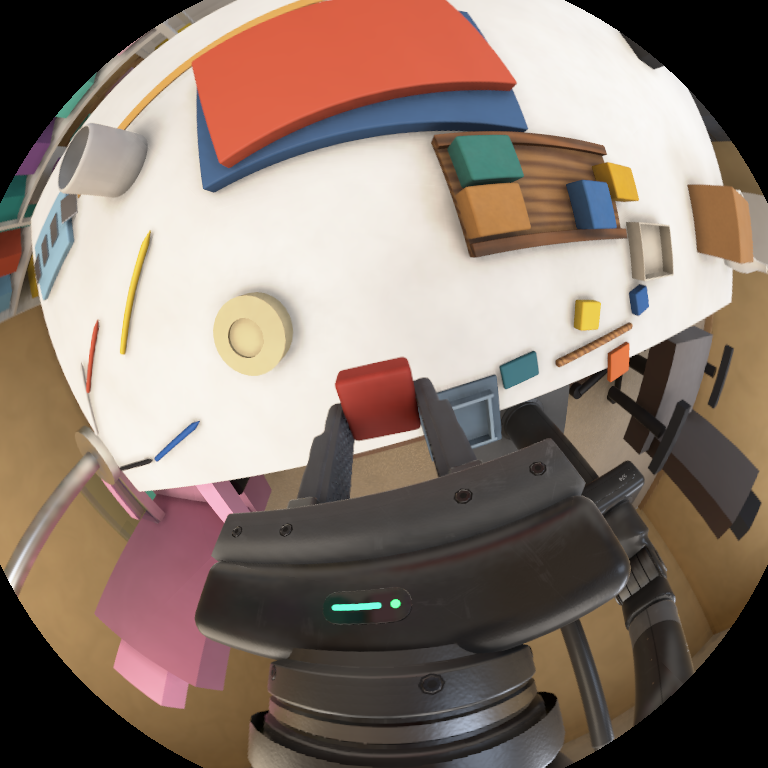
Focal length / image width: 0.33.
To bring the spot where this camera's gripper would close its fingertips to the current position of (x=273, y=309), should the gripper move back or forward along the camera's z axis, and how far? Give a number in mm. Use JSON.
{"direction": "forward", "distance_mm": 76}

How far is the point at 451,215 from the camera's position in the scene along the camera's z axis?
0.22m

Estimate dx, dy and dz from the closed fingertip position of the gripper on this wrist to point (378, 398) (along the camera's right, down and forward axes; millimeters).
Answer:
(-2, -5, -23)

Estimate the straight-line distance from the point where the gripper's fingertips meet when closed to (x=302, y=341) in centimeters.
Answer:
16.3

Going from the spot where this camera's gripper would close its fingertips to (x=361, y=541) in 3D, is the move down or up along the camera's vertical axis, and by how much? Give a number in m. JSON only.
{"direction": "down", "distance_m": 0.026}

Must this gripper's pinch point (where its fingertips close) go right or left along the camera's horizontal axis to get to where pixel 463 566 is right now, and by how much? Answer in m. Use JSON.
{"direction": "right", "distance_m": 0.017}

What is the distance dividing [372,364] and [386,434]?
4.0 cm

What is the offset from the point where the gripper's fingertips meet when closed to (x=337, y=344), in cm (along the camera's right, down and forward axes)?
(-5.1, -5.6, 12.5)

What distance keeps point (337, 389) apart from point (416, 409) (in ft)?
0.14

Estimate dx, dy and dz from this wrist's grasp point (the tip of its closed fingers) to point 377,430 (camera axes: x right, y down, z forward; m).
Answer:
(-0.003, 0.013, -0.014)

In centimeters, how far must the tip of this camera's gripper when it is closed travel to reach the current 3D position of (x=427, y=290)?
15.9

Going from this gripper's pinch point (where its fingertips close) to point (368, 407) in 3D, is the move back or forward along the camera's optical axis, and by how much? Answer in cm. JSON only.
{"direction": "back", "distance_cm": 2.1}

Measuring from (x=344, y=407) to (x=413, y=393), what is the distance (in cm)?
3.7

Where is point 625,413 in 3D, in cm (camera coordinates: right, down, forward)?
(182.9, 22.3, 131.4)

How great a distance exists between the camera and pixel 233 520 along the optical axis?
6.9cm

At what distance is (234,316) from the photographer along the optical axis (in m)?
0.23

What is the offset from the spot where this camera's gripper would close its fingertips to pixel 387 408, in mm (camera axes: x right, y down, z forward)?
(3, 0, -20)

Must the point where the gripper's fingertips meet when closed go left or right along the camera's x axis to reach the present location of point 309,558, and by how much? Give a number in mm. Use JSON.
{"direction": "left", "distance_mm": 18}

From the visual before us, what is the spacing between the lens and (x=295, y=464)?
1.174 feet

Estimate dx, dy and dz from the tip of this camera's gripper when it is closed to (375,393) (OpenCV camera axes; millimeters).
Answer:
(-3, -8, -24)
